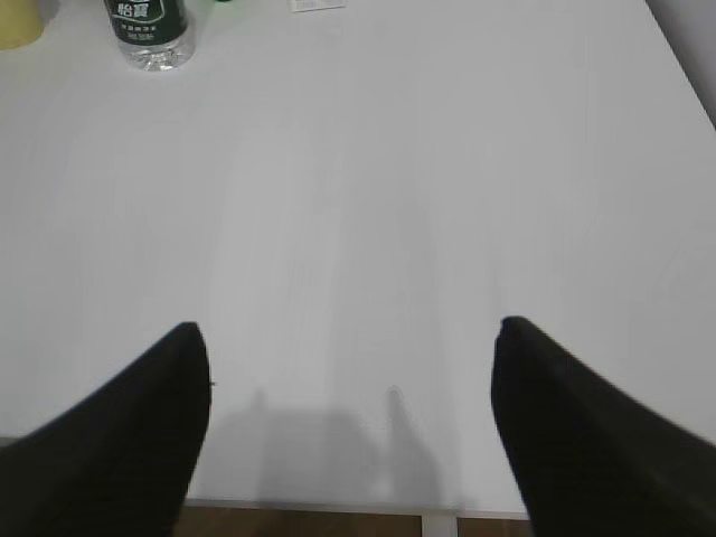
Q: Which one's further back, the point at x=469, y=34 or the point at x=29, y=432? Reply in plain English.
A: Given the point at x=469, y=34 and the point at x=29, y=432, the farther one from the lens is the point at x=469, y=34.
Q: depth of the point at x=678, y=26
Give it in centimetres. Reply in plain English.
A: Along the camera's viewing axis, the point at x=678, y=26 is 49.5 cm out.
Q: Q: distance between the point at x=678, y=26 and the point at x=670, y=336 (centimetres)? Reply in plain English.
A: The vector from the point at x=678, y=26 to the point at x=670, y=336 has a length of 32.8 cm.
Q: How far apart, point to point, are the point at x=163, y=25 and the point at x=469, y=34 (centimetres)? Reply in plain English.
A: From the point at x=163, y=25 to the point at x=469, y=34 it is 24.6 cm.
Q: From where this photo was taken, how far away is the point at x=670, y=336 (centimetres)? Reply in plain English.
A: Along the camera's viewing axis, the point at x=670, y=336 is 31.0 cm out.
